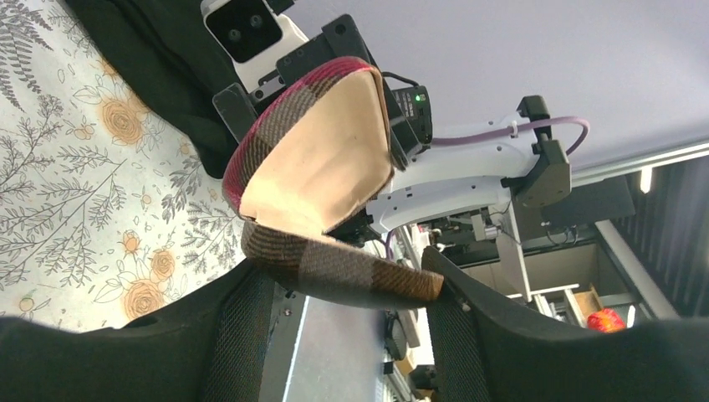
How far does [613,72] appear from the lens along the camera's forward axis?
0.69m

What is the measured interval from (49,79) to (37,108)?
0.03m

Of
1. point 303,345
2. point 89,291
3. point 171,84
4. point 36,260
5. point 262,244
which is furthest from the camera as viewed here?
point 303,345

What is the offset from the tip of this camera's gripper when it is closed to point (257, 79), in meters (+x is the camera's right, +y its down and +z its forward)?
(-0.072, -0.112, 0.119)

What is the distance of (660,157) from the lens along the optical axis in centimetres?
78.0

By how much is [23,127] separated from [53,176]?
0.125ft

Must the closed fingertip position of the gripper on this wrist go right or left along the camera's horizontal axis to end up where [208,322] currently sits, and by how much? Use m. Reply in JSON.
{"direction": "left", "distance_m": 0.028}

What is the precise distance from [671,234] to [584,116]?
3.41 metres

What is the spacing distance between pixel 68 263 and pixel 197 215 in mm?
150

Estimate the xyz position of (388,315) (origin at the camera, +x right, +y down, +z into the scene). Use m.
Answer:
(0.087, 0.298, 0.970)

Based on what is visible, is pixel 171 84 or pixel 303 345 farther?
pixel 303 345

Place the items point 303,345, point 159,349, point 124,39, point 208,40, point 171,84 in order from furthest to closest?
point 303,345 → point 208,40 → point 171,84 → point 124,39 → point 159,349

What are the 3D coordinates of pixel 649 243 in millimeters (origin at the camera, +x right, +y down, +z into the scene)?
(2911, 383, 3529)

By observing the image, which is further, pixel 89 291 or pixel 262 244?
pixel 89 291

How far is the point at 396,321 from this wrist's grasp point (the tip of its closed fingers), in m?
0.86

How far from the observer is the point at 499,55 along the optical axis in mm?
682

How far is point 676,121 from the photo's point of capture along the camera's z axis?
0.74 meters

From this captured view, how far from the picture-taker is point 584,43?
25.93 inches

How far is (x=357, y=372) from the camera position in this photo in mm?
708

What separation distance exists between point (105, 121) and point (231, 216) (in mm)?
180

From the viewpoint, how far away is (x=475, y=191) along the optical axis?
1.555 feet

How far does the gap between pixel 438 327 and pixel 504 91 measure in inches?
28.82

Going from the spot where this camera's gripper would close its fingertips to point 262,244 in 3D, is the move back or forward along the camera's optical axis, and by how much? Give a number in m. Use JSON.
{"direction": "back", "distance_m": 0.052}

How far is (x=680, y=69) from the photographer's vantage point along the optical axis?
0.68m

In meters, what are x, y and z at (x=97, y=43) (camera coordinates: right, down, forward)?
(-0.242, -0.150, 0.332)

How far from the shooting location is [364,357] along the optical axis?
0.77m

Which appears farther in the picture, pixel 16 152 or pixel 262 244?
pixel 16 152
